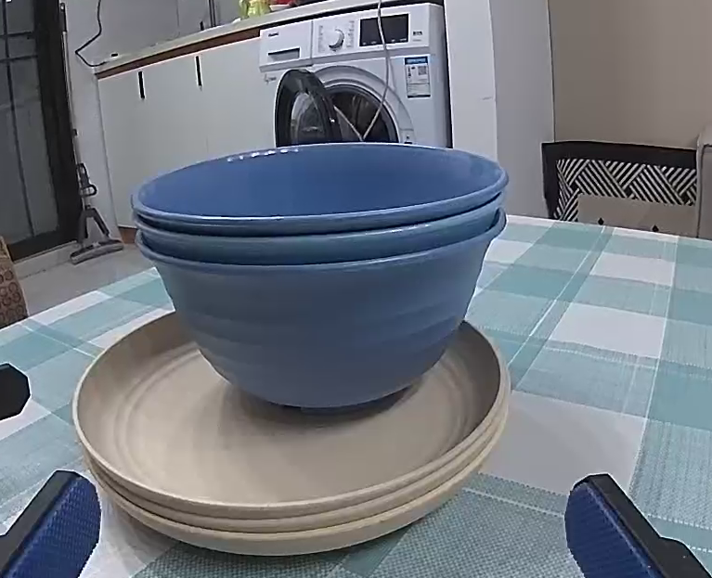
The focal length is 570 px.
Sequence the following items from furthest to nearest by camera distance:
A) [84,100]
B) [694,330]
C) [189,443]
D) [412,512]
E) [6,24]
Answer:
[84,100], [6,24], [694,330], [189,443], [412,512]

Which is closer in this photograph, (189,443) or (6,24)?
(189,443)

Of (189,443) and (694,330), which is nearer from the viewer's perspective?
(189,443)

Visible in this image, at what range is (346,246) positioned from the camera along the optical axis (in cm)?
18.4

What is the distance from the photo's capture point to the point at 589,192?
1783mm

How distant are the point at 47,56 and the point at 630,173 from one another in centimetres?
247.8

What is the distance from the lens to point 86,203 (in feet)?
8.177

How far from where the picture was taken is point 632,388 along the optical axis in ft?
0.955

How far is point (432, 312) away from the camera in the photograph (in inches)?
8.60

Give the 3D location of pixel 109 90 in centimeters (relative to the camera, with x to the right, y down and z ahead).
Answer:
(-115.1, -95.3, 239.0)

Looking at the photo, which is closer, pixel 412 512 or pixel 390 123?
pixel 412 512

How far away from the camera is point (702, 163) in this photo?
906mm

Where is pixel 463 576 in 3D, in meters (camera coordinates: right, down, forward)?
(0.039, 0.101, 0.180)

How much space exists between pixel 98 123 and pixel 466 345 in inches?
106.41

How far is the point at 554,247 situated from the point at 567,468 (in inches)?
14.48

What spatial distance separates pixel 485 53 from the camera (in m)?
1.337

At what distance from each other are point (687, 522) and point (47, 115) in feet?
9.151

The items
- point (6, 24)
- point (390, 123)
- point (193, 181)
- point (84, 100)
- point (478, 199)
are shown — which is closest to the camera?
point (478, 199)

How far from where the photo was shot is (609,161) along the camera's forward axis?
1703 millimetres

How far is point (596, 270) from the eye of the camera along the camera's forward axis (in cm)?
48.6

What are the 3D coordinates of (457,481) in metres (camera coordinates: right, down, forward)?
(0.036, 0.067, 0.189)

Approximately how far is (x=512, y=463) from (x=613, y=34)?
5.863 feet
